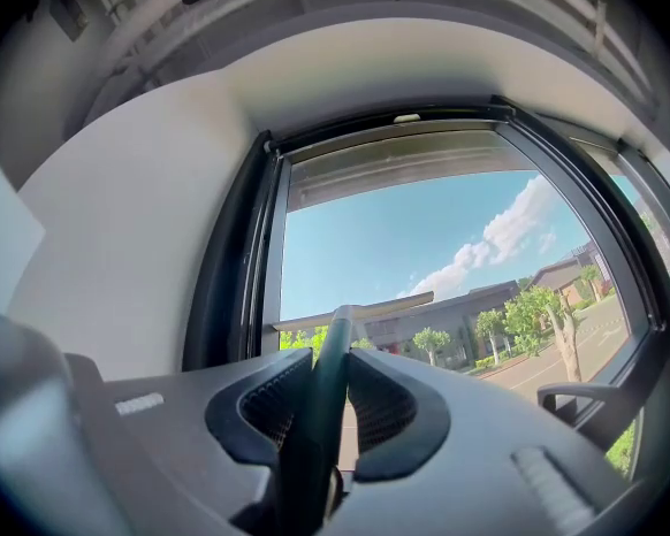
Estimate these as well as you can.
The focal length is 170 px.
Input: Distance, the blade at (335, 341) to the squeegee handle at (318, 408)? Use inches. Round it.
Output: 2 inches.
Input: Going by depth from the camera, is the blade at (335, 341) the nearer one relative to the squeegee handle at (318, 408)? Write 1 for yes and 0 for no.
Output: 0
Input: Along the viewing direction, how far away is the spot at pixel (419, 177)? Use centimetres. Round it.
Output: 43 centimetres.
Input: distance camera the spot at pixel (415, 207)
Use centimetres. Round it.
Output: 40 centimetres.
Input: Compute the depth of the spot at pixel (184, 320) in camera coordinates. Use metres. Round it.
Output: 0.19 metres.
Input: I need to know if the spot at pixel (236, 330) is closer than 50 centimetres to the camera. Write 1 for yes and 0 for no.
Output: 1
